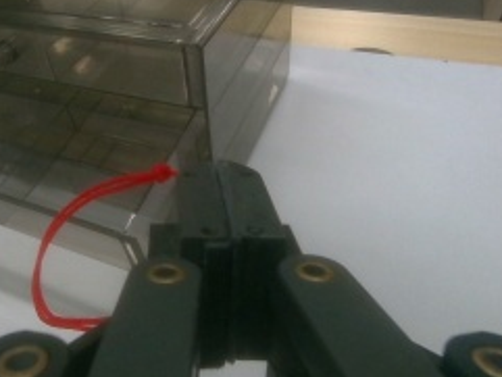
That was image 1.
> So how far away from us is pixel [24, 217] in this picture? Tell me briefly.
Roughly 18 cm.
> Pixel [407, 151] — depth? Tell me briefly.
About 28 cm.
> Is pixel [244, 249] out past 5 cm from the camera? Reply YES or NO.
YES
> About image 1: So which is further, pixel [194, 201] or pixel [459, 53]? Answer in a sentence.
Pixel [459, 53] is deeper.
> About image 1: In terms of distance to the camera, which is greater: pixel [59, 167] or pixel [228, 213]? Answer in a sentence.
Pixel [59, 167], it's more distant.
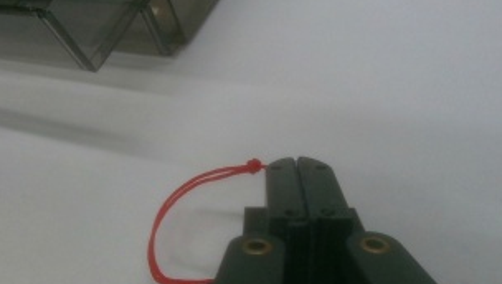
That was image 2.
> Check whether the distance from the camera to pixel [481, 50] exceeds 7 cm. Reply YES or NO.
YES
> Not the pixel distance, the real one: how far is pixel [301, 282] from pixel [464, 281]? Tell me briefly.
Around 7 cm.
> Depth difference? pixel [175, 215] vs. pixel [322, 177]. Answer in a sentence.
The gap is 5 cm.
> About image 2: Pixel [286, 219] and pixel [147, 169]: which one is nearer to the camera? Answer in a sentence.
Pixel [286, 219] is nearer.
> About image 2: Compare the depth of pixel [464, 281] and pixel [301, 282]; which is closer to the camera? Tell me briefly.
pixel [301, 282]
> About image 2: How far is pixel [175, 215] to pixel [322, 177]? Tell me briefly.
About 8 cm, straight-line.
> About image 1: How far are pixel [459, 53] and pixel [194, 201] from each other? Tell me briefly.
35 cm or so.
